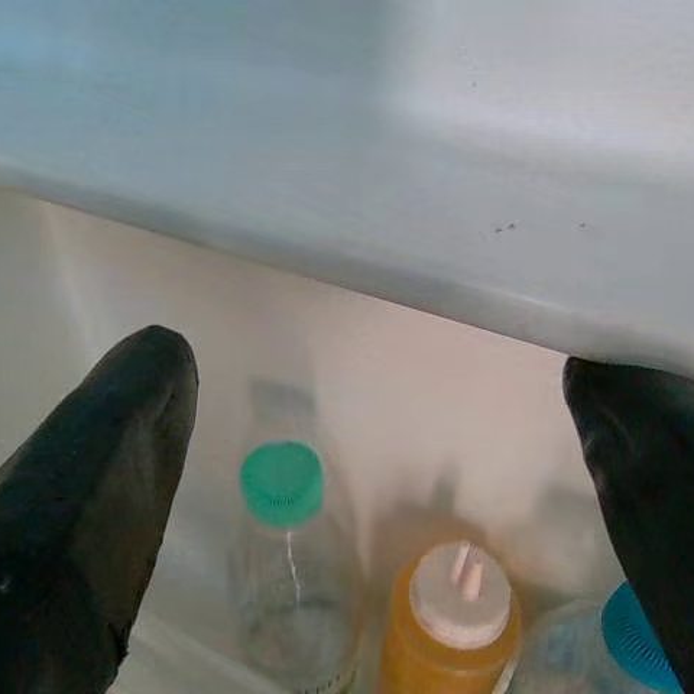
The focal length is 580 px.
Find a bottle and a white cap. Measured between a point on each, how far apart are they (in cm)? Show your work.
Bottle: at (453, 625), depth ≈ 19.1 cm
White cap: at (460, 589), depth ≈ 19.7 cm
Offset across the image ≈ 1.0 cm
Depth offset = 19.7 − 19.1 = 0.6 cm
Straight-line distance = √(offset across the image² + depth offset²) = √(1.0² + 0.6²) = 1.2 cm
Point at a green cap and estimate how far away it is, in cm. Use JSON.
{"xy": [279, 476], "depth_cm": 19.4}
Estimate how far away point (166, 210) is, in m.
0.107
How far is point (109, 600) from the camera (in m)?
0.065
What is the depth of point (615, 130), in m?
0.117
